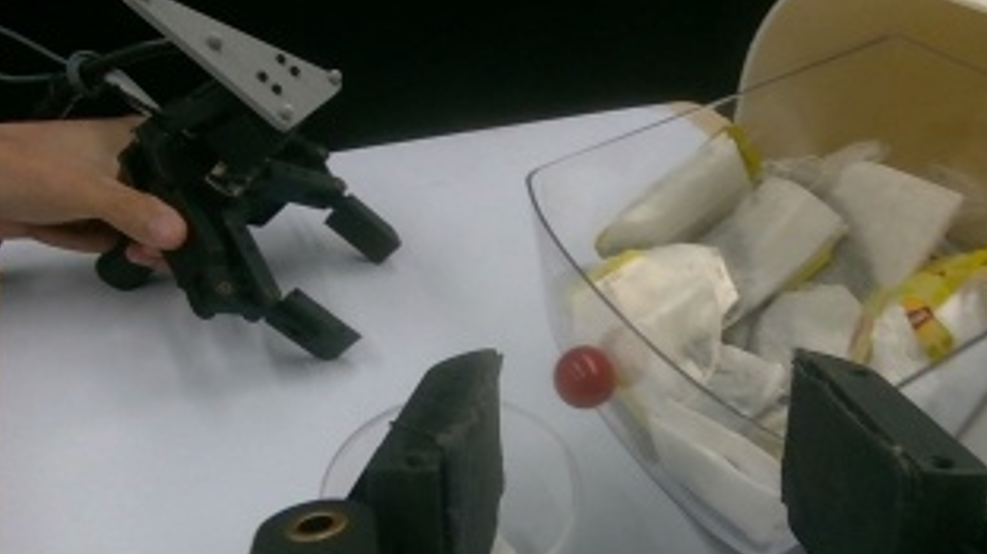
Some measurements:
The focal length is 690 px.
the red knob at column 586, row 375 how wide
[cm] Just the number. 1.7
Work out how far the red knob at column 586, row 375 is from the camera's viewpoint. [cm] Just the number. 18.4
